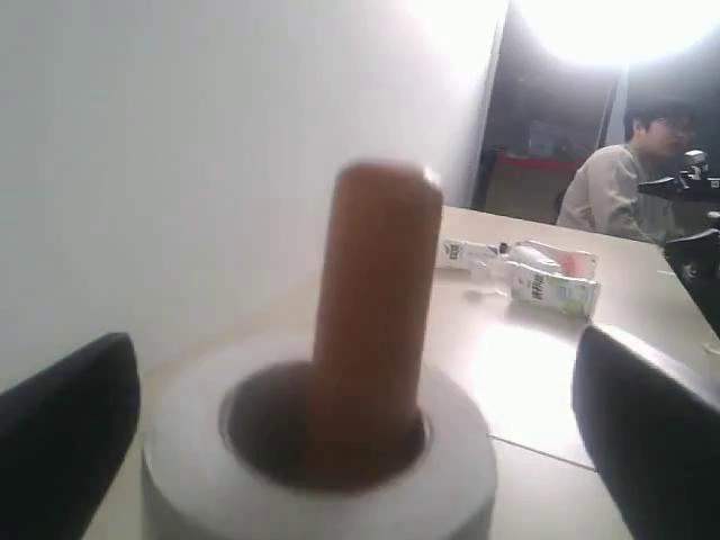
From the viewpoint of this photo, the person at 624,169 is 1.922 m away.
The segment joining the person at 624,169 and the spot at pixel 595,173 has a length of 0.099 m.
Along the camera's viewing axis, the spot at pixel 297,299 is 0.956 m out.
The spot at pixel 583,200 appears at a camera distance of 1.967 m.
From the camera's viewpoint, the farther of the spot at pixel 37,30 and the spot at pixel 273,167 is the spot at pixel 273,167.
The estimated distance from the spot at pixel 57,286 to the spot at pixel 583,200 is 1.819 m.
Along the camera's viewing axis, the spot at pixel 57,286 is 0.509 m out.
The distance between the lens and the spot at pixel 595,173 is 1.926 m.
